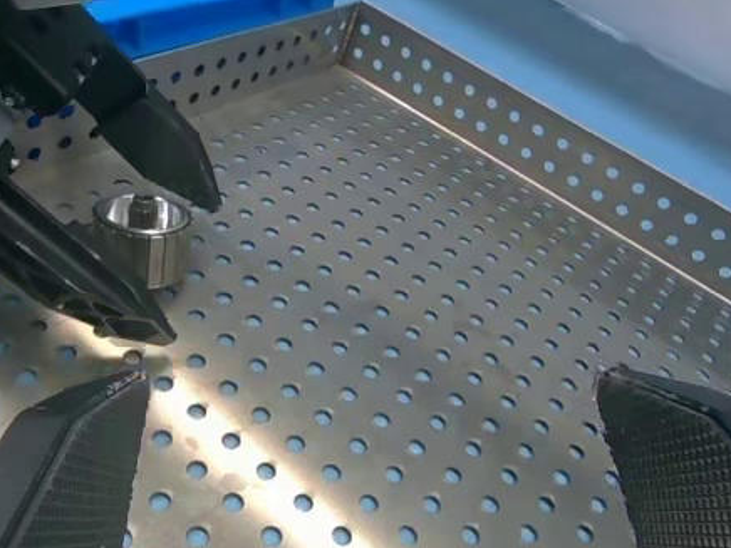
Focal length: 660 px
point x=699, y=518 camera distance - 7.9 cm
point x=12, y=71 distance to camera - 17.8 cm
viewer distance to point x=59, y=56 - 18.9 cm
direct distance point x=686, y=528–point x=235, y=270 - 21.7 cm
